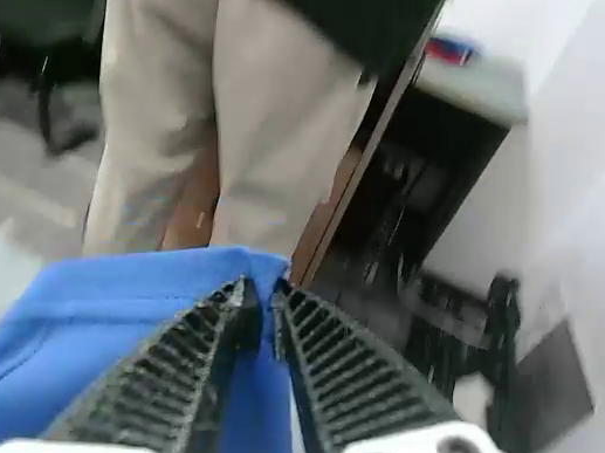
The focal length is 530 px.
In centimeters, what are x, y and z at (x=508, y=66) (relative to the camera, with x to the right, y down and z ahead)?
(50.9, -39.6, 130.4)

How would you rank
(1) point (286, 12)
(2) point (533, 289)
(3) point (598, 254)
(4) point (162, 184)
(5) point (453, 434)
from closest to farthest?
(5) point (453, 434) → (1) point (286, 12) → (4) point (162, 184) → (3) point (598, 254) → (2) point (533, 289)

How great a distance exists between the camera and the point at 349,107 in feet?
1.79

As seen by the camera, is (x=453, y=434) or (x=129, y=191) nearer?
(x=453, y=434)

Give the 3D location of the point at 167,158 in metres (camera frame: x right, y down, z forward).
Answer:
(-0.160, -0.081, 0.626)

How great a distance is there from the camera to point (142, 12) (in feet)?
1.68

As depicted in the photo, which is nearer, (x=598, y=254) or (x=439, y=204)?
(x=598, y=254)

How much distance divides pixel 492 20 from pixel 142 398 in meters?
1.46

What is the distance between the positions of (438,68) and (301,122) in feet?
2.38

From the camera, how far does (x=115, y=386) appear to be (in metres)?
0.09

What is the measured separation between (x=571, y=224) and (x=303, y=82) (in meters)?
0.86

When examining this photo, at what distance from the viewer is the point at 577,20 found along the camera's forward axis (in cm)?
122.7

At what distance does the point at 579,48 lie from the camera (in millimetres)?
1200

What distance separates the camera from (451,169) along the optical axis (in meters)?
1.27

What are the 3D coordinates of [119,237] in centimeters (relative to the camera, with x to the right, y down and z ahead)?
(-23.7, 1.4, 69.2)

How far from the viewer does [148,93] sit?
1.881 feet

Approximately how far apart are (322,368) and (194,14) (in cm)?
48.3

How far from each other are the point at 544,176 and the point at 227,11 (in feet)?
3.21

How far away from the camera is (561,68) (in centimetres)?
124.2

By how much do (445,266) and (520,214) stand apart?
314 millimetres

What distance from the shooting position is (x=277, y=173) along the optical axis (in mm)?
573

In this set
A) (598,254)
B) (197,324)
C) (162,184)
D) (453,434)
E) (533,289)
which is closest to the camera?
(453,434)

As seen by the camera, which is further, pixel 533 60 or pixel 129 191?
pixel 533 60
